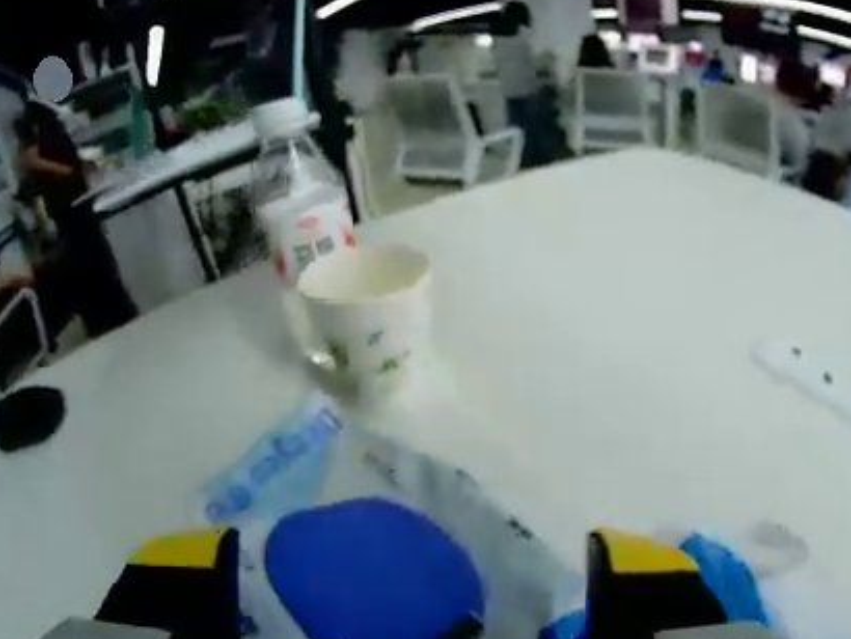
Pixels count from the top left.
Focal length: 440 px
Should a rope on the white power strip be pulled leftwards to centre it in the frame?
A. yes
B. no
Answer: A. yes
Taking error as where the robot ended minus where it should be, in image x increasing rightward: if it should be at the white power strip but ended at the bottle located at (x=299, y=200), is the error negative or positive?
A. positive
B. negative
Answer: B. negative
With image rows numbered from the top starting at zero, is the row number of the white power strip larger than that of the bottle located at (x=299, y=200)?
A. yes
B. no
Answer: A. yes
If you read the image row by row starting at the bottom edge, which of the white power strip or the bottle located at (x=299, y=200) comes up first?
A. the white power strip
B. the bottle
Answer: A. the white power strip
